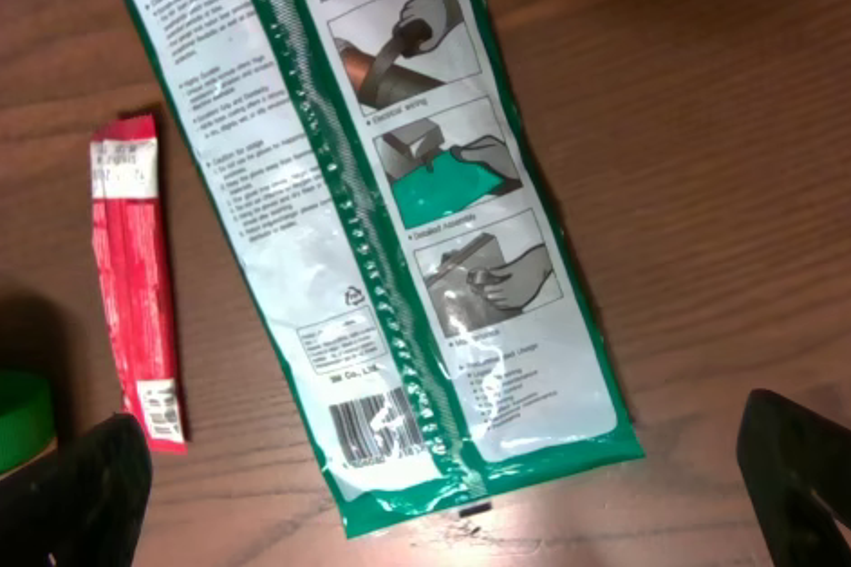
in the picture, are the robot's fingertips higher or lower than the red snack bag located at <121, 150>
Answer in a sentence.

The robot's fingertips are lower in the picture.

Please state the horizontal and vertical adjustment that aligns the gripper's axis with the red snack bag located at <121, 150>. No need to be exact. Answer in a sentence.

In the plane at right angles to the fingers, the tool must move to align with the red snack bag located at <121, 150> by 13 cm left and 0 cm up.

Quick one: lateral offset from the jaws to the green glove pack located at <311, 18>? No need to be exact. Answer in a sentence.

The left-right offset of the green glove pack located at <311, 18> with respect to the end effector is 5 cm left.

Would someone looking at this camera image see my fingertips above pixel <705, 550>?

Yes.

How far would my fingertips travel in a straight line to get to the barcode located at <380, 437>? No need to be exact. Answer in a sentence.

From the end effector fingertips to the barcode located at <380, 437> it is 17 cm.

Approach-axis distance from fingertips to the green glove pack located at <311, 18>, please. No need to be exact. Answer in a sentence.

Looking down the gripper's axis, the fingertips are behind the green glove pack located at <311, 18> by 17 cm.

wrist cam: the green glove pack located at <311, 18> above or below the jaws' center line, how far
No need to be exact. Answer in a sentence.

In the gripper's frame, the green glove pack located at <311, 18> sits relative to its pointing line, up or down, at 5 cm up.

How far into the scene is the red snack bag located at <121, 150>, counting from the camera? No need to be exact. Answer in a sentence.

Seen from the camera, the red snack bag located at <121, 150> lies at a depth of 25 cm.

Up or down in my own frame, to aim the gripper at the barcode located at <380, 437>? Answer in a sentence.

In the end effector's frame, pointing straight at the barcode located at <380, 437> requires the gripper to move down.

